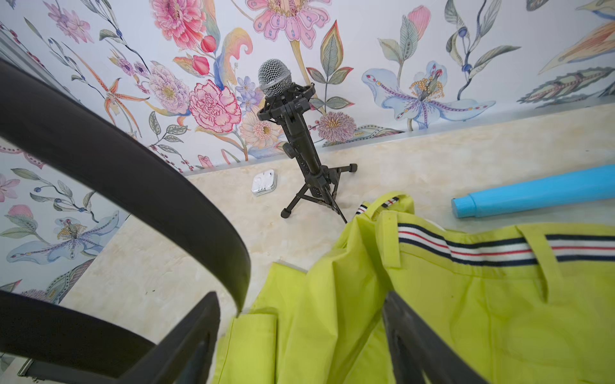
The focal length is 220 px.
The lateral correction needed for the strap at (554, 288) is to the right.
Along its own axes, the gripper should go toward the microphone at (276, 88) by 37 mm to the left and 64 mm up.
